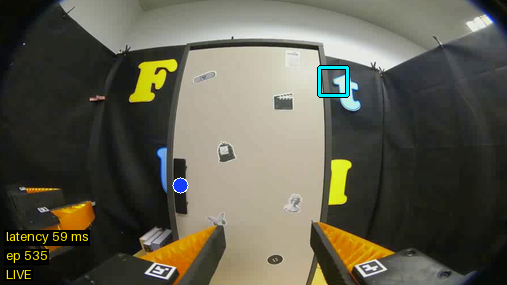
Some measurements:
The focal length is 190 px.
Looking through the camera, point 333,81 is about 91.5 cm away.
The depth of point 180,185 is 38.8 cm.
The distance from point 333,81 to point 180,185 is 96.2 cm.
